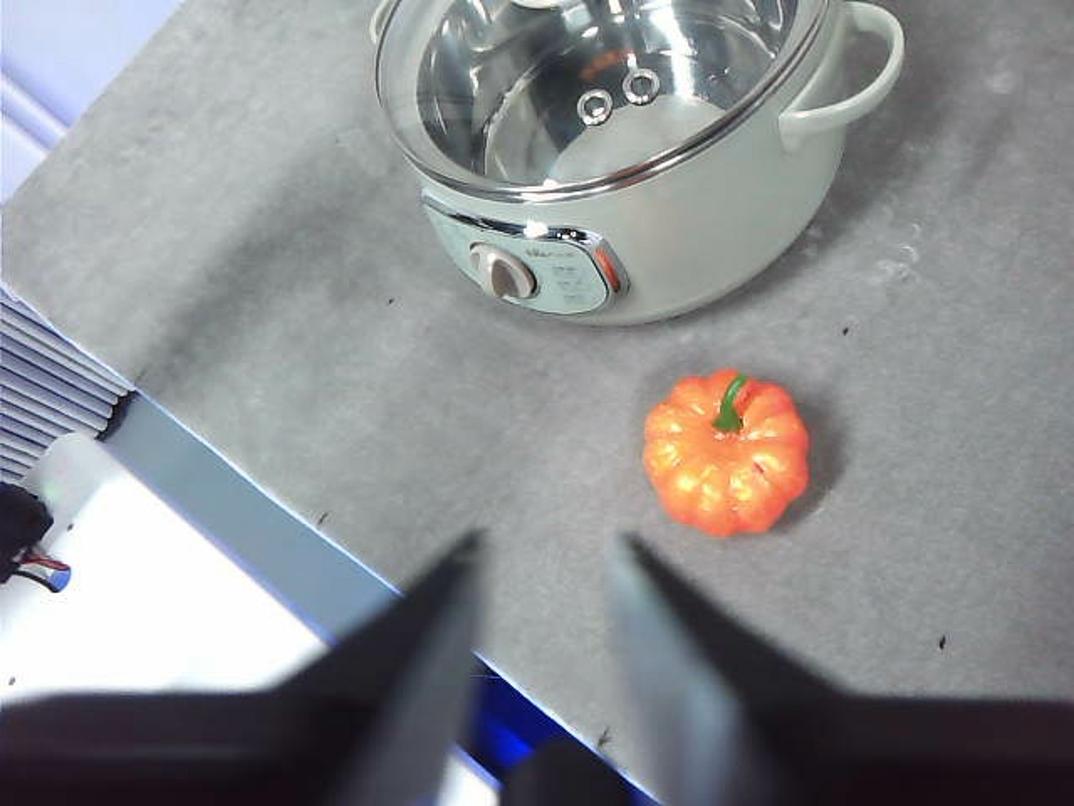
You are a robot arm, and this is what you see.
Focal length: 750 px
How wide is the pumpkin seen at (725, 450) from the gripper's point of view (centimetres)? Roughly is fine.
roughly 8 centimetres
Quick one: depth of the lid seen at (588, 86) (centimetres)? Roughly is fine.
roughly 51 centimetres
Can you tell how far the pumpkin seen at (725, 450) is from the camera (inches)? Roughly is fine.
roughly 14 inches
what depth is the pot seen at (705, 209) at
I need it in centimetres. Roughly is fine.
roughly 36 centimetres
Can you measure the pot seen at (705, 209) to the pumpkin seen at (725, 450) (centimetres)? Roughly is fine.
roughly 11 centimetres
